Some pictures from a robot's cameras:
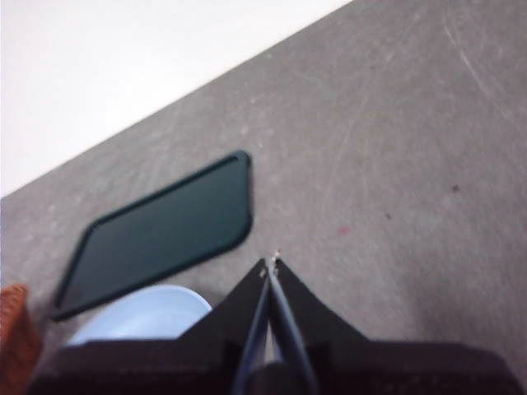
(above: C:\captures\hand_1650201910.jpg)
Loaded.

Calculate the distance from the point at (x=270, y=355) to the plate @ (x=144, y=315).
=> 15.5 centimetres.
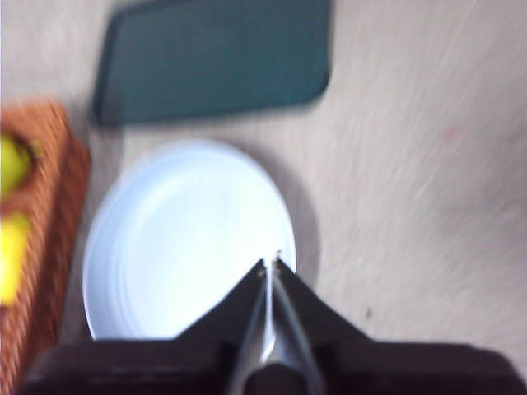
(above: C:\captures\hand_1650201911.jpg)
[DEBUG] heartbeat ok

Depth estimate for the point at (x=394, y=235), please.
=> 25.1 centimetres.
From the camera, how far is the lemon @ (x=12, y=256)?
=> 34.7 centimetres.
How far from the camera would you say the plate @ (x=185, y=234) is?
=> 32.1 centimetres.
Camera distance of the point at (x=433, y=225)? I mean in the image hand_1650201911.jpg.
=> 24.2 centimetres.
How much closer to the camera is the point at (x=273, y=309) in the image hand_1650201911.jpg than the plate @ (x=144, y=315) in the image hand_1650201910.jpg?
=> 22.6 centimetres.
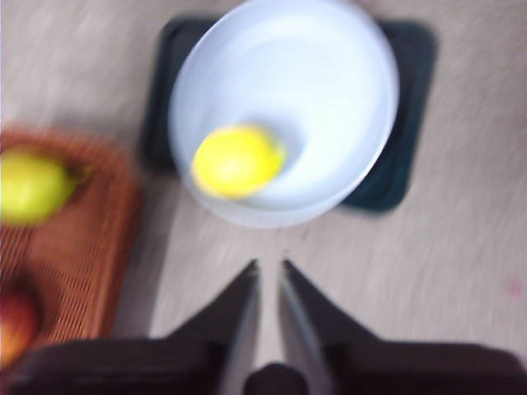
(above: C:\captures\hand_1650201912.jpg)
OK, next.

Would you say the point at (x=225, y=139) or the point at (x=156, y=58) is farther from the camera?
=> The point at (x=156, y=58).
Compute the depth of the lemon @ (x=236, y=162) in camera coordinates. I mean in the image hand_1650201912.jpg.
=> 28.9 centimetres.
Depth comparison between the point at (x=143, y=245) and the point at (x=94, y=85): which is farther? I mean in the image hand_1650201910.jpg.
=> The point at (x=94, y=85).
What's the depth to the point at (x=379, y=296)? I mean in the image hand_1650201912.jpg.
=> 30.1 centimetres.
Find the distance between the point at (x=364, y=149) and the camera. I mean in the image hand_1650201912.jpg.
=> 29.3 centimetres.
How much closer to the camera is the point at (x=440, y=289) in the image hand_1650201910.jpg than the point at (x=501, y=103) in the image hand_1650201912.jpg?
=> 4.4 centimetres.
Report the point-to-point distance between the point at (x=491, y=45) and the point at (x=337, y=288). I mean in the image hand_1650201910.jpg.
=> 30.7 centimetres.
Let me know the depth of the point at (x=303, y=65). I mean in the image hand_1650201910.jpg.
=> 58.6 centimetres.
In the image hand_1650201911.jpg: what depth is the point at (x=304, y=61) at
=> 30.3 centimetres.
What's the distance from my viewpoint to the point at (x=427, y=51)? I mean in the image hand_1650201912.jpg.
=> 29.0 centimetres.
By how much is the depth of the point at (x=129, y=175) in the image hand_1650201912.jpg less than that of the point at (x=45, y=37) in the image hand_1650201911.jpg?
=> 15.6 centimetres.
